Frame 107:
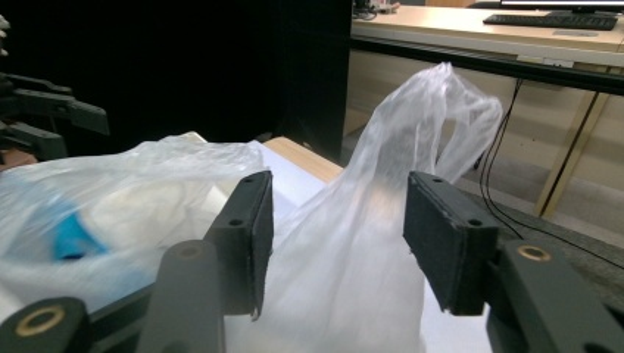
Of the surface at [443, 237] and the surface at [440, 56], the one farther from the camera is the surface at [440, 56].
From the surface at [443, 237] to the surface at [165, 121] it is 1.49 meters.
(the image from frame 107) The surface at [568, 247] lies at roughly 1.27 meters from the camera.
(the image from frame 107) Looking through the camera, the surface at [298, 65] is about 1.58 meters away.
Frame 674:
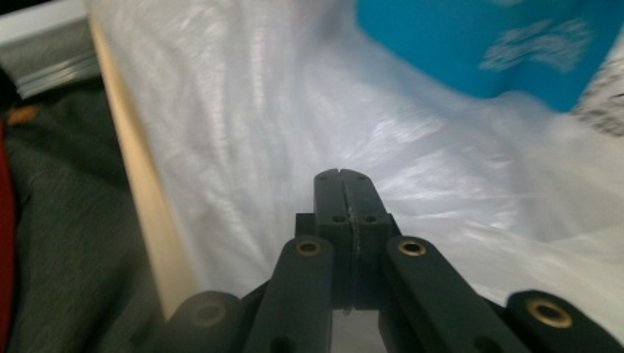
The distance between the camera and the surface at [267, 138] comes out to 0.13 meters.
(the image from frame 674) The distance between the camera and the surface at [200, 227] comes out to 0.11 meters.
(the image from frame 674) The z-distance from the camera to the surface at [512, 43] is 0.11 meters.
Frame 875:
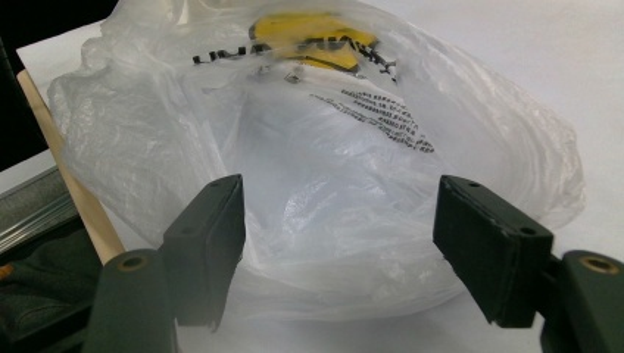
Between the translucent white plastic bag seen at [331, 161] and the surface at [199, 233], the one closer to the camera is the surface at [199, 233].
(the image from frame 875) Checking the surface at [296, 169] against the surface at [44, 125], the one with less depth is the surface at [296, 169].
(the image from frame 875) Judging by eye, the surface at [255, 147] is 0.22 meters from the camera.
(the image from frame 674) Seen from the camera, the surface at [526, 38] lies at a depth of 0.11 meters.
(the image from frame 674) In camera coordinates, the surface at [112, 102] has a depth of 0.17 meters.
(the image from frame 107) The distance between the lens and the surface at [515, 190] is 1.56 meters.
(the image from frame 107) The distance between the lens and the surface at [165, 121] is 1.39 meters.
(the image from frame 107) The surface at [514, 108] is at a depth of 1.30 meters.
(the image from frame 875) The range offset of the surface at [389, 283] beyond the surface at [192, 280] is 0.07 meters.
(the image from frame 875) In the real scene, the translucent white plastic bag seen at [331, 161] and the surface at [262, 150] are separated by 0.05 meters, point to point.
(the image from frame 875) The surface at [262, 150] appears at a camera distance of 0.22 meters.
